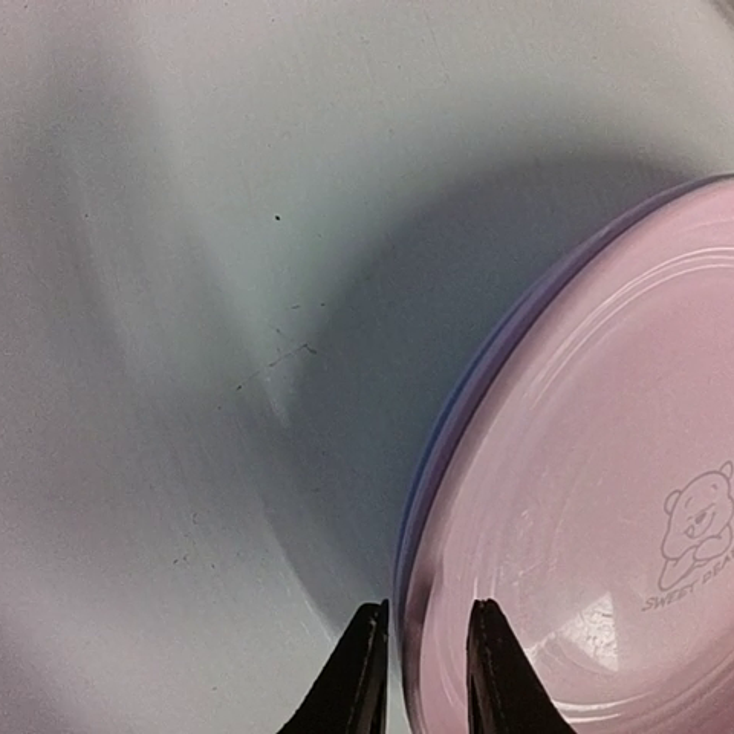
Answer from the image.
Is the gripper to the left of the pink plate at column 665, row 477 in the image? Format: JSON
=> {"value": true}
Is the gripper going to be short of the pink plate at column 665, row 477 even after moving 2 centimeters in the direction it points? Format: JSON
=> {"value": true}
